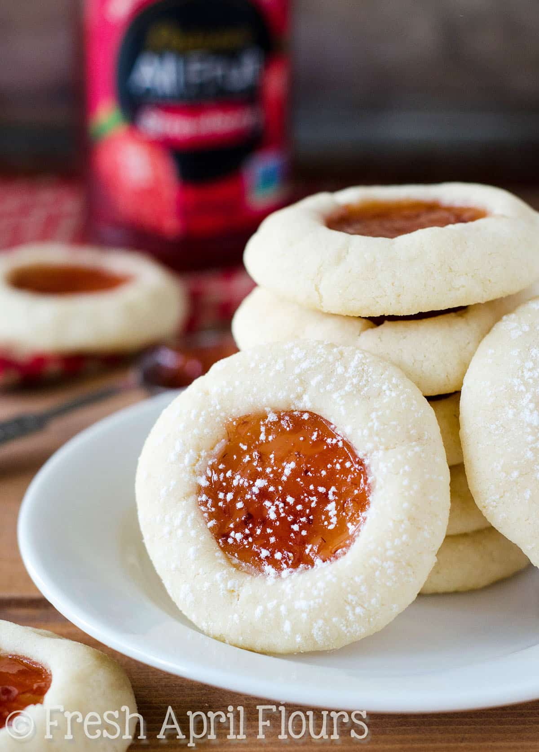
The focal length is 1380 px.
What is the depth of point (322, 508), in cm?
24.3
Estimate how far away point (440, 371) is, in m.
0.253
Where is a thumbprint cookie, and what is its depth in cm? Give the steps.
Position in the image: (294, 496)
Opposite edges: (181, 609), (411, 384)
Apparent size = √((411 − 181)² + (609 − 384)²) = 322 px
Real size ≈ 5.7 cm
Distance from the camera = focal length × real size ÷ apparent size = 1380 × 5.7 ÷ 322 = 24.4 cm
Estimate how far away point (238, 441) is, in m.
0.251
